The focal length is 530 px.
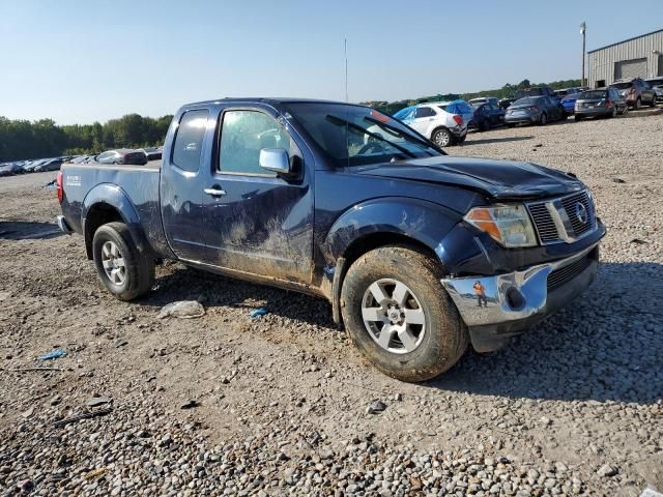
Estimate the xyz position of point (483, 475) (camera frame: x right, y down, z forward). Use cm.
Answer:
(72, 107, 250)

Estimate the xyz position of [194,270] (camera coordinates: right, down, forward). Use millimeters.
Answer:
(-1638, 266, 6320)

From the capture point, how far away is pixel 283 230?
3.90 meters

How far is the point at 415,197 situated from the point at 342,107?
5.56ft

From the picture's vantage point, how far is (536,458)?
2.58 meters

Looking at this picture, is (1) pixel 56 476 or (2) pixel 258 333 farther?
(2) pixel 258 333

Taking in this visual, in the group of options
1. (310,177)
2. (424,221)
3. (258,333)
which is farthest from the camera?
(258,333)

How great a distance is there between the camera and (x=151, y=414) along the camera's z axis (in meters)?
3.31

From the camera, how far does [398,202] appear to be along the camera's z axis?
10.8ft

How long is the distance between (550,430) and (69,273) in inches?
236

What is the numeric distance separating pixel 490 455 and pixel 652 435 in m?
0.82

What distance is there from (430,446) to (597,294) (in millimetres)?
2485

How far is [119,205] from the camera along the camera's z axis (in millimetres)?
5156

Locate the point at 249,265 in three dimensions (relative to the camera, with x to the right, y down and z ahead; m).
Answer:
(-0.65, 0.14, 4.20)

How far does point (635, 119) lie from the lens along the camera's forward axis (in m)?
23.1

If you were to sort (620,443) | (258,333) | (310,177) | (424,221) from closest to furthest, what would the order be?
(620,443), (424,221), (310,177), (258,333)

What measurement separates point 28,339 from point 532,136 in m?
20.4

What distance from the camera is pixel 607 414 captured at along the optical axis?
113 inches

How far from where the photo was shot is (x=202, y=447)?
2.92 m

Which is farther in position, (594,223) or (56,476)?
(594,223)

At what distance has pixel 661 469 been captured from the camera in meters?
2.40

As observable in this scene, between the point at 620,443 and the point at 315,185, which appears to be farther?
the point at 315,185

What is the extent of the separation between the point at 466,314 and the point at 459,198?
682 mm
